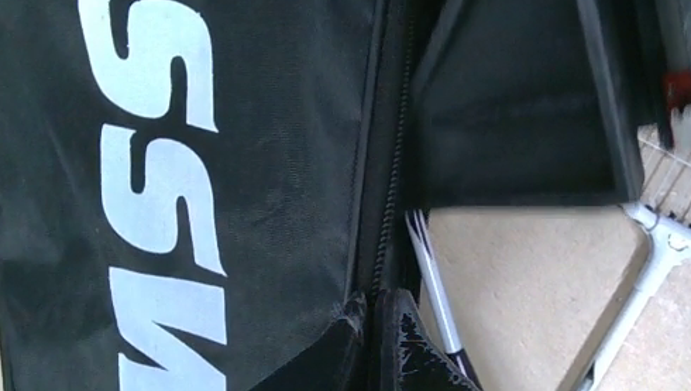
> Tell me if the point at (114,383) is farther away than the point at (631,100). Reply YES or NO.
YES.
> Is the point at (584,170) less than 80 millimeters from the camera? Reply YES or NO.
NO.
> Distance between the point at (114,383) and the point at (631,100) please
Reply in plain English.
Looks like 242 millimeters.
